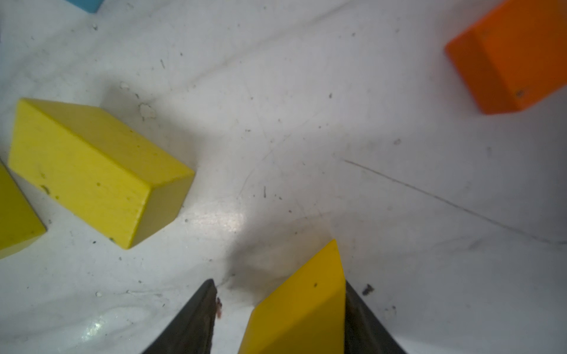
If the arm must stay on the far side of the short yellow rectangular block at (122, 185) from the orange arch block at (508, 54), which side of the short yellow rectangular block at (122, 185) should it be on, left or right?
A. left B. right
A.
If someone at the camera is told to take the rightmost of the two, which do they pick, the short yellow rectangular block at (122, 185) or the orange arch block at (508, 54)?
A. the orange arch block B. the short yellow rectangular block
A.
